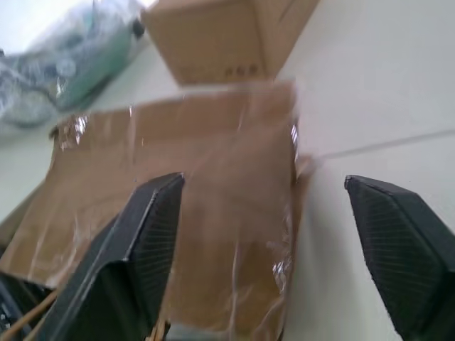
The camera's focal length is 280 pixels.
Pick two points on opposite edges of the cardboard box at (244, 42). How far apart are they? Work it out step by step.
Actual span ≈ 14.8 cm
Edge pixels: (154, 42), (295, 42)
Span in pixels = 295 - 154 = 141 px
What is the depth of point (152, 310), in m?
0.066
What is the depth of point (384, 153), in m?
0.178
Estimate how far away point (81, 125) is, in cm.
19.7
